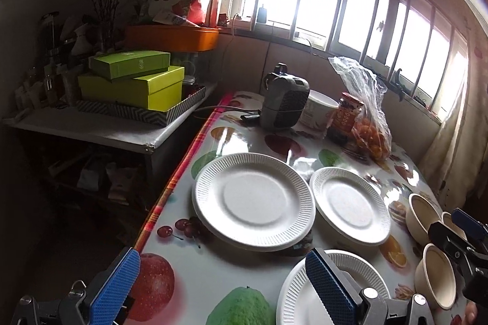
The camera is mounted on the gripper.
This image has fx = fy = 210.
Is the white paper plate at (252, 201) small enough across to fit between gripper fingers set to 3 inches? (Y/N) Answer: N
The white paper plate at (252, 201) stays where it is. Does the white foam plate at (348, 201) need to be moved left or right to reach it? Answer: left
